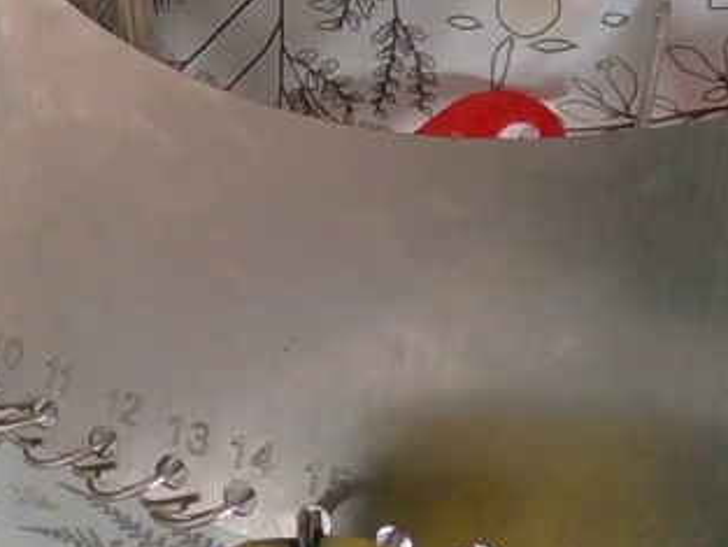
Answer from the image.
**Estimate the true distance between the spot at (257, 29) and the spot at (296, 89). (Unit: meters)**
0.012

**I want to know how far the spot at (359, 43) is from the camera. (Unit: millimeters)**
140

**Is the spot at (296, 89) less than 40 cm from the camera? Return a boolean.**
True

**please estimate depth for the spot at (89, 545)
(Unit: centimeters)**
28.6

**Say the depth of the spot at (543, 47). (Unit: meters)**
0.132

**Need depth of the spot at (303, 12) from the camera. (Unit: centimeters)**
14.0

